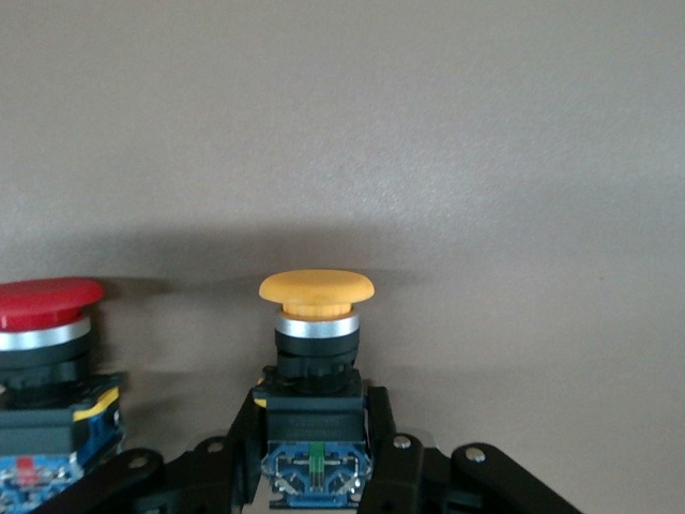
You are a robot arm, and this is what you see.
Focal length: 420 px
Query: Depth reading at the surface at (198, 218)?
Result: 16.0 cm
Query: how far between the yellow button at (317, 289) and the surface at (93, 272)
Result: 9.1 cm
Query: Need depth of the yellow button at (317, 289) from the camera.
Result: 14.1 cm
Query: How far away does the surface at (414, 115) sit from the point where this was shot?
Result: 16.1 cm
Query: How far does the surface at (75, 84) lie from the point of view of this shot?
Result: 15.3 cm
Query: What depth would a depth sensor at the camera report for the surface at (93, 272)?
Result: 16.0 cm
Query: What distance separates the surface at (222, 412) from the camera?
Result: 16.9 cm
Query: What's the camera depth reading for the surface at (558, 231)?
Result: 16.9 cm
